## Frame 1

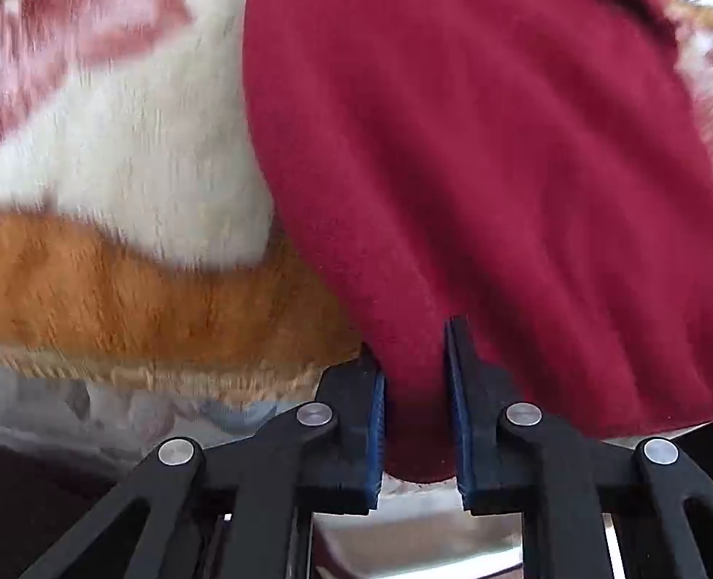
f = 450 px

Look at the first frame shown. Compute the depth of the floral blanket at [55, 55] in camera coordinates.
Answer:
14.1 cm.
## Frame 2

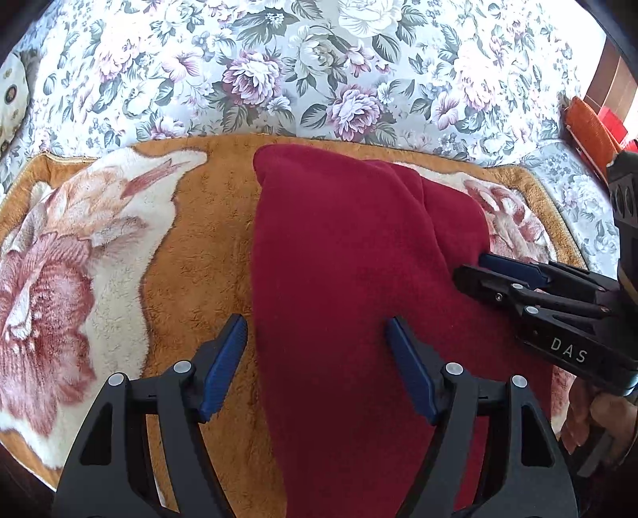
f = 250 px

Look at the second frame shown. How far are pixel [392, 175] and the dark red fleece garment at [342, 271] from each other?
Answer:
8.5 cm.
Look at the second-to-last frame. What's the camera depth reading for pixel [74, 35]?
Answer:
14.5 cm.
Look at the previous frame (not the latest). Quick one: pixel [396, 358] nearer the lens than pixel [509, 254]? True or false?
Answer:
True.
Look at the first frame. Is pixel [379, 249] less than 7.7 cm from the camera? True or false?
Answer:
False.
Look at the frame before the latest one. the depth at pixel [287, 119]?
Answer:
14.2 cm.
